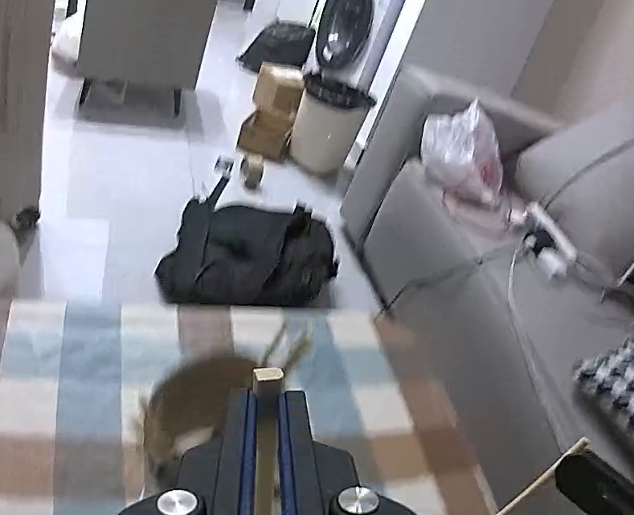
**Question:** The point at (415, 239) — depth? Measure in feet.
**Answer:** 3.5 feet

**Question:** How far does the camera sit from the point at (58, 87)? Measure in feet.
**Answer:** 5.2 feet

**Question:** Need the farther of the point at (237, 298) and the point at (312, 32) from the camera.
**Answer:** the point at (312, 32)

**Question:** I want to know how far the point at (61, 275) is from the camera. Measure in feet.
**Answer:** 3.1 feet

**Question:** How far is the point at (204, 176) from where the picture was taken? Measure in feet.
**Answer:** 4.7 feet

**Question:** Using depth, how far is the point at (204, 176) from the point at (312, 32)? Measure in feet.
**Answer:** 3.6 feet

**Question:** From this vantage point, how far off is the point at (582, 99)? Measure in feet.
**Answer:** 4.8 feet

